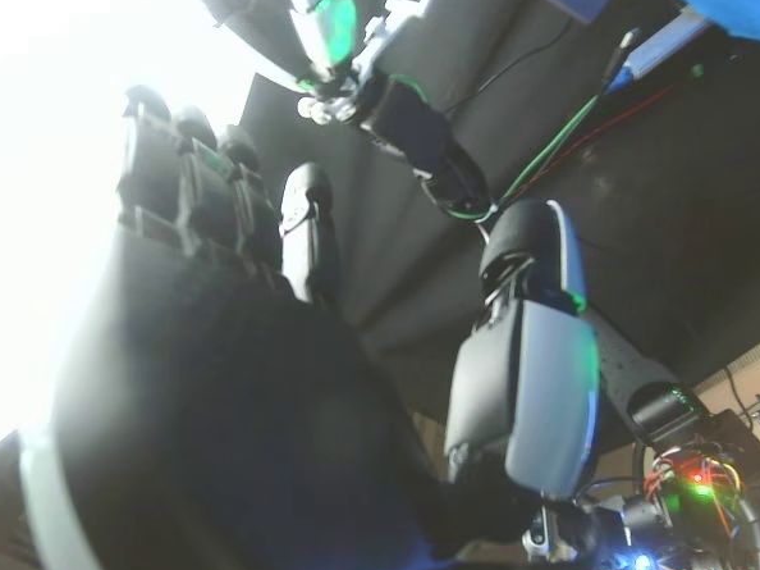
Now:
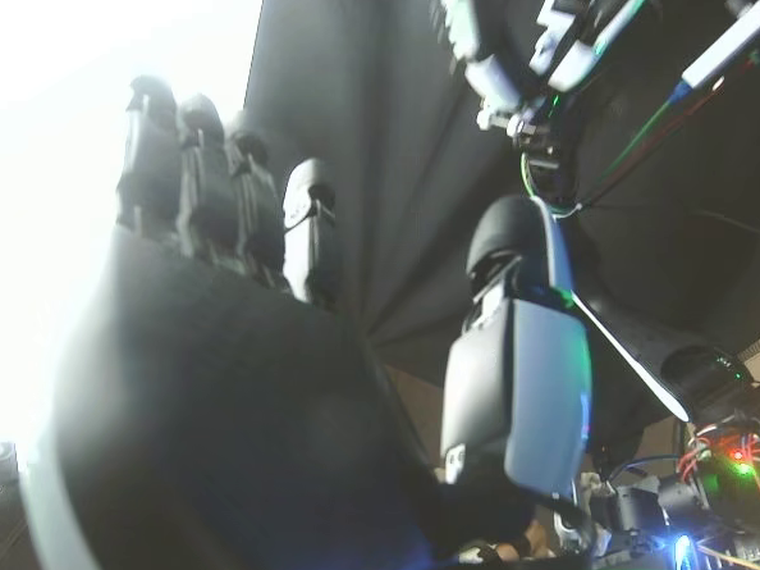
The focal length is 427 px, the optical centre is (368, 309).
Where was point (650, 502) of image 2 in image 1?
[614, 521]
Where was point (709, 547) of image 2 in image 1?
[668, 566]
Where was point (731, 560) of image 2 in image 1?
out of view
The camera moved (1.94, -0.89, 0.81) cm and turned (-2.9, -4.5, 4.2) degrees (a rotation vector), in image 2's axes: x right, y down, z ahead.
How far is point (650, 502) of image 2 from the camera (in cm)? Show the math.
Match in image 1: (614, 521)
Lens distortion: small
With the camera's turn undone = (614, 521) rotated by (2.9, 4.5, -4.2) degrees = (669, 485)
Disparity in x = 669 - 650 = 19 px
Pixels from centre = 669 - 368 = 301 px
Depth = (focal length * move right - pixels from centre * move ahead) / disparity = (427 * 1.94 - 301 * 0.81) / 19 = (828.38 - 243.81) / 19 = 584.57 / 19 = 30.8 cm
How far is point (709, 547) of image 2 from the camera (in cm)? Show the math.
Match in image 1: (668, 566)
Lens distortion: too large to triangulate
Depth by eye: about 28.1 cm
